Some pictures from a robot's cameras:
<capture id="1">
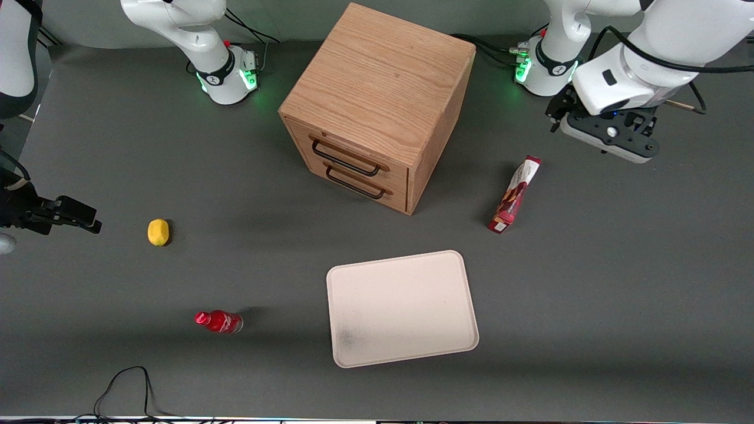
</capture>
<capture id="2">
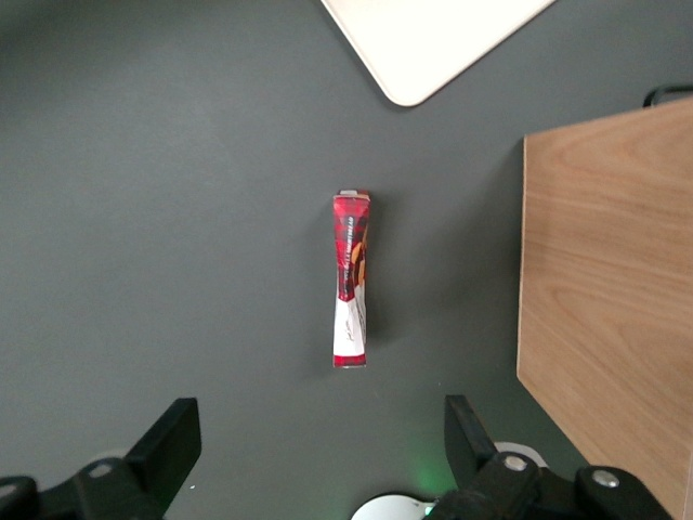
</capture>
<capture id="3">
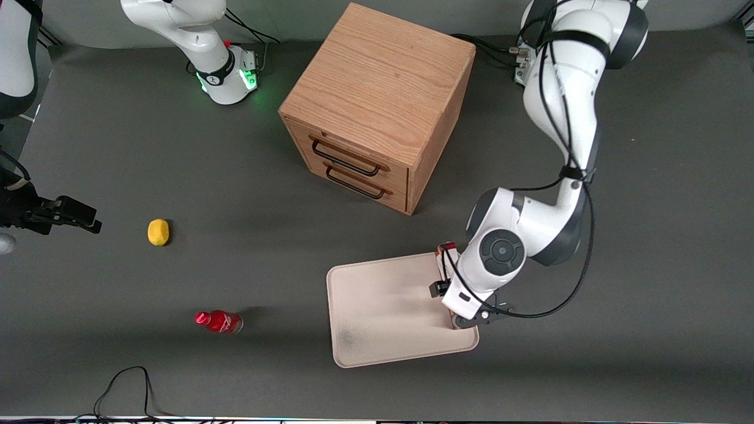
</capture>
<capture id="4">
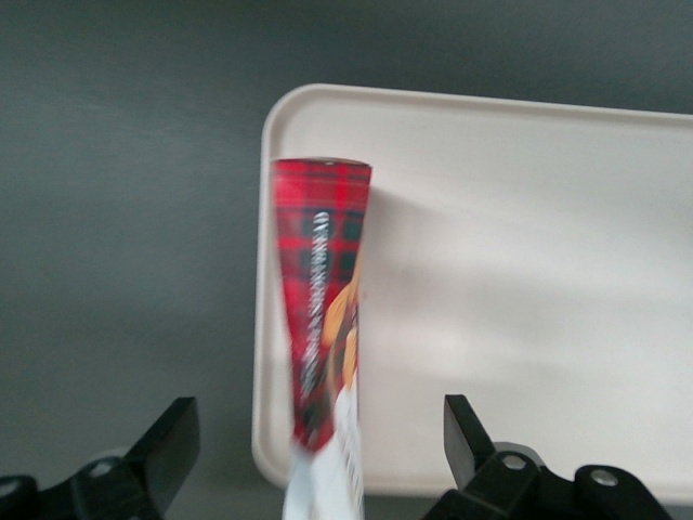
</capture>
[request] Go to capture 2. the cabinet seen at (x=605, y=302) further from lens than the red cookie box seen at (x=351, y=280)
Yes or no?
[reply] no
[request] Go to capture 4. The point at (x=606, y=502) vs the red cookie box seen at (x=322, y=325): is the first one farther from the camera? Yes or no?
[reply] no
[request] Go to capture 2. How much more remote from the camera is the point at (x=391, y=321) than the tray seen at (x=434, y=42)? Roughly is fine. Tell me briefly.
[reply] I'd say 4 inches.
